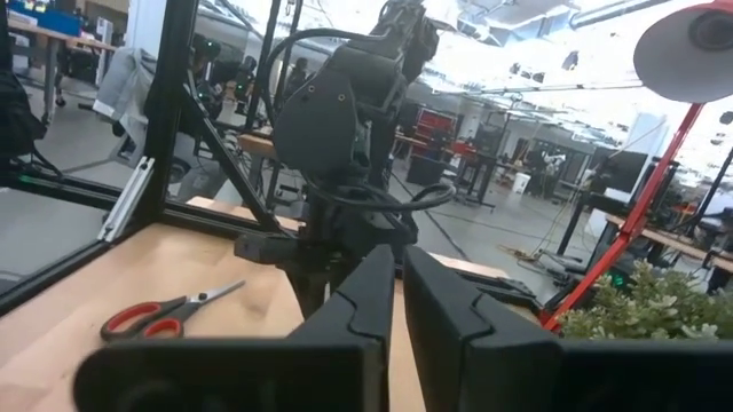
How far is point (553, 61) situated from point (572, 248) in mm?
2292

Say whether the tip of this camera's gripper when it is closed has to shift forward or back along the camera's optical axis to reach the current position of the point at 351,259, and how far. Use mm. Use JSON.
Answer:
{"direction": "forward", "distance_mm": 209}

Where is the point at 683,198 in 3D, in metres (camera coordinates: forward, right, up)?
(3.103, 2.686, 0.043)

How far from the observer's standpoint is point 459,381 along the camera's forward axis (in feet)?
0.212

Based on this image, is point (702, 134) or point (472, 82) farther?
point (472, 82)

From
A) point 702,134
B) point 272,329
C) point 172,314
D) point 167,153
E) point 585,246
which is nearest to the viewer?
point 172,314

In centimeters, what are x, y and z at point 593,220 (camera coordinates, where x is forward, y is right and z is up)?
(370.0, 229.6, -16.7)

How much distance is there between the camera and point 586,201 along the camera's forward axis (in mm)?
3643

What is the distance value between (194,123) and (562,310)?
0.604 meters

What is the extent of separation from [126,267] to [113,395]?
52.7 cm

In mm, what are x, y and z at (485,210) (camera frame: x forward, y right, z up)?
(4721, 1527, -80)

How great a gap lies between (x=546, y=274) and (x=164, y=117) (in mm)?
3766

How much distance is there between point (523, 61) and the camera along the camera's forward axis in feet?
15.083

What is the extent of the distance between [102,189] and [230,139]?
49.70 inches

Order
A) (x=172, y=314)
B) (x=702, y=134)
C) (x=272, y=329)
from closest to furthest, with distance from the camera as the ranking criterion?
(x=172, y=314)
(x=272, y=329)
(x=702, y=134)

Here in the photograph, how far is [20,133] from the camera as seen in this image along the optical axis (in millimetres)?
583

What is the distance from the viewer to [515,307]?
69.8 cm

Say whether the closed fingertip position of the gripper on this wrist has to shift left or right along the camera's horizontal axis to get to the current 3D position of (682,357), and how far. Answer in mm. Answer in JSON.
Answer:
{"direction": "right", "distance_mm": 19}

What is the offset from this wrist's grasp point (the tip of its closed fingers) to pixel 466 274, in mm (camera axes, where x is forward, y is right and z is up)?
(647, 197, -125)

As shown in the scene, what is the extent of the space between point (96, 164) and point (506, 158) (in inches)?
173.54

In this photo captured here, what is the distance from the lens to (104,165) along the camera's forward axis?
10.200ft

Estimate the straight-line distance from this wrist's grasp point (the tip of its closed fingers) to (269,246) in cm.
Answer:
21.2

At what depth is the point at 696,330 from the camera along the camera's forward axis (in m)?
0.283

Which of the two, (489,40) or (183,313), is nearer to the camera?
(183,313)

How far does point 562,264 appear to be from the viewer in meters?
3.618

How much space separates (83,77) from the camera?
14.237ft

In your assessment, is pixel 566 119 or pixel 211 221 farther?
pixel 566 119
